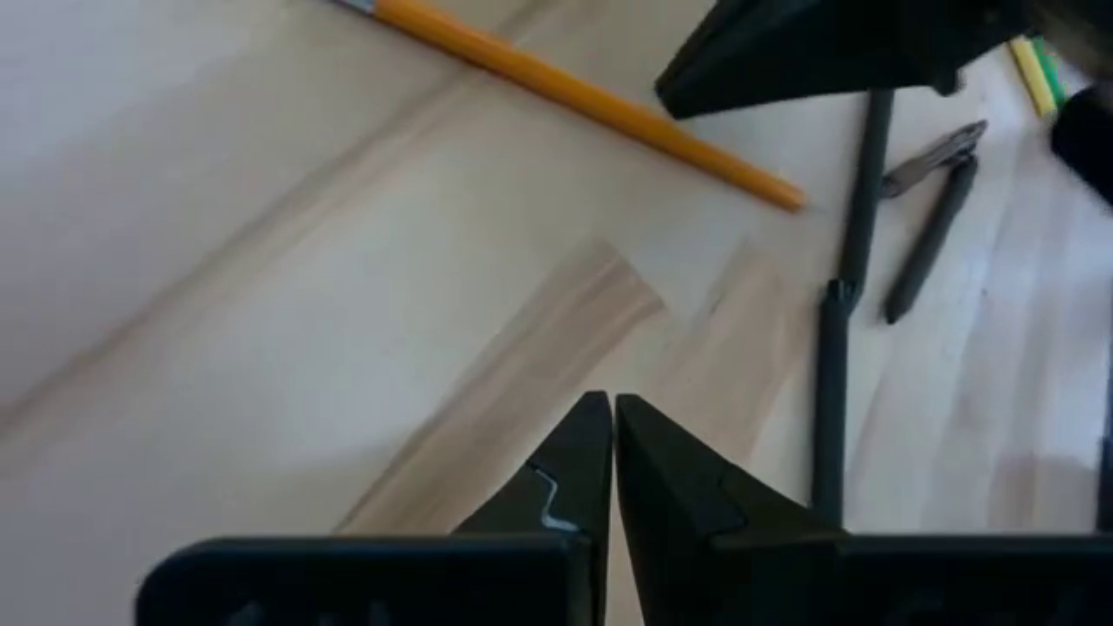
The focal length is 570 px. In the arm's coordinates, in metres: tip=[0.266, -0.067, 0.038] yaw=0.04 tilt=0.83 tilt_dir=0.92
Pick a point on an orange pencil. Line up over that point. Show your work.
Orange pencil: pixel (574, 94)
Spot straight below the gripper: (517, 429)
Error right in the image ≈ 0.014 m
Error up in the image ≈ 0.097 m
Image right, in the arm's axes = (cos(yaw), sin(yaw)) = (cos(0.04), sin(0.04)) = (0.999, 0.040)
Image up, in the arm's axes = (-sin(yaw), cos(yaw)) = (-0.040, 0.999)
Move = error right × image right + error up × image up = 0.014 × (0.999, 0.040) + 0.097 × (-0.040, 0.999) = (0.010, 0.097) m
New position = tip + move = (0.266, -0.067) + (0.010, 0.097) = (0.276, 0.030) m
Length of the move = √(0.010² + 0.097²) = 0.098 m
Already lined up (within 0.02 m)? 0.098 ≥ 0.02, so no
